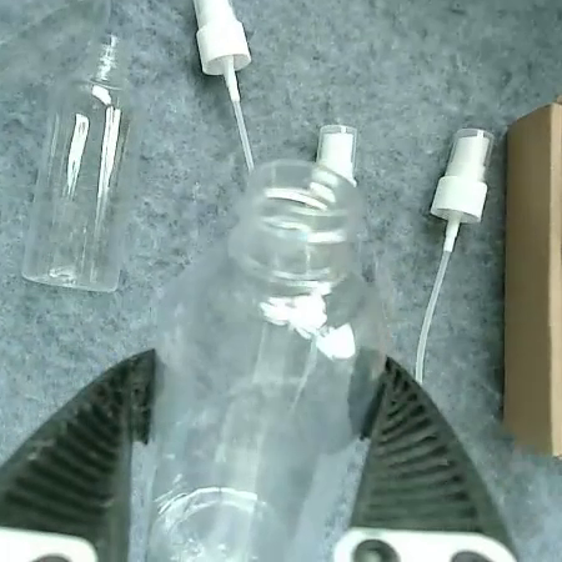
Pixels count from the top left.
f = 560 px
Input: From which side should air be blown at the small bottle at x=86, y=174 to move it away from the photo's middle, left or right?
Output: right
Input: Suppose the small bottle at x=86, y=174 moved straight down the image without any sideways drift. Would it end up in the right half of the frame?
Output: no
